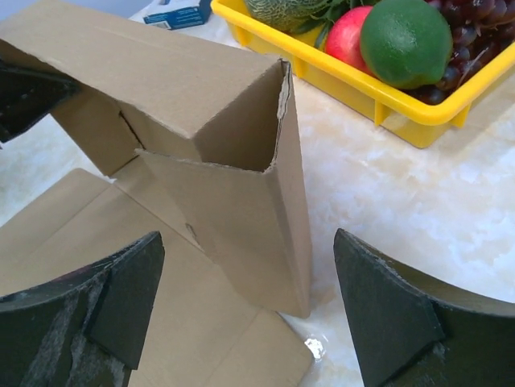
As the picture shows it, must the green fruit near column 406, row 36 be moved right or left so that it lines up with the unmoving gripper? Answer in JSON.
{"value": "left"}
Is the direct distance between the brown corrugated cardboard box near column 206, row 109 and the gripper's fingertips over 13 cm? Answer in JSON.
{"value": false}
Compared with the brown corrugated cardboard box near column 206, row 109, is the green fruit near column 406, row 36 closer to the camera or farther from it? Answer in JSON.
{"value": "farther"}
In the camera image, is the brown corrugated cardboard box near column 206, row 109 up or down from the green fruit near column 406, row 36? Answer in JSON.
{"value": "down"}
